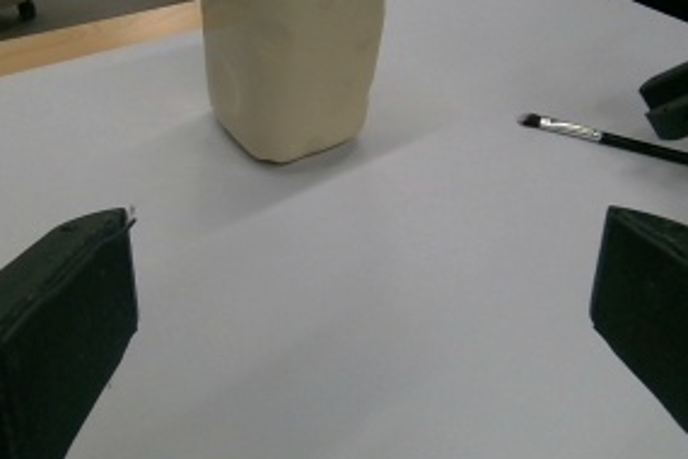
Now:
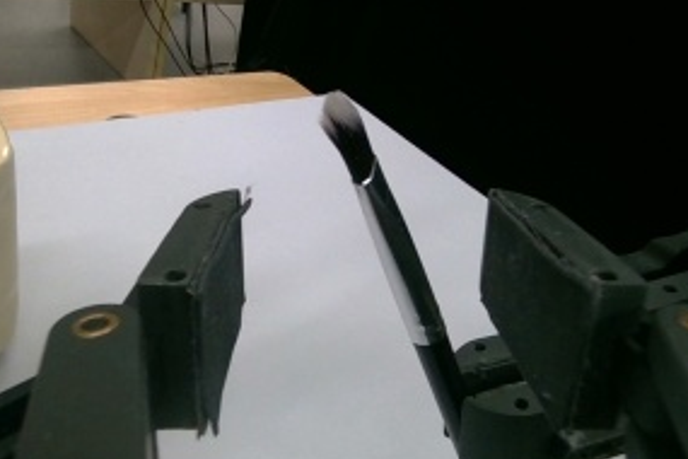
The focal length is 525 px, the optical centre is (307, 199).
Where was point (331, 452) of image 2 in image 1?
[608, 188]
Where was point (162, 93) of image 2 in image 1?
out of view
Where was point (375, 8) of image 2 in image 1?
out of view
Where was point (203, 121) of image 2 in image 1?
out of view
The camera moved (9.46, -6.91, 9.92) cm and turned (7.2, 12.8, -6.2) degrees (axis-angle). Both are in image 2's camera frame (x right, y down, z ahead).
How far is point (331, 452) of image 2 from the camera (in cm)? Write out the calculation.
In image 1: (608, 188)
Lens distortion: small
With the camera's turn undone = (608, 188) rotated by (-7.2, -12.8, 6.2) degrees = (466, 276)
Parallax in y = 276 - 452 = -176 px
Pixels from centre = 276 - 199 = 77 px
Depth = (focal length * move down - pixels from centre * move ahead) / parallax = (525 * (-6.91) - 77 * 9.92) / (-176) = (-3627.75 - 763.84) / (-176) = -4391.59 / (-176) = 25.0 cm
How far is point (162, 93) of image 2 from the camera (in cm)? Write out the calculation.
In image 1: out of view, so can't triangulate
Depth ~ 52.2 cm
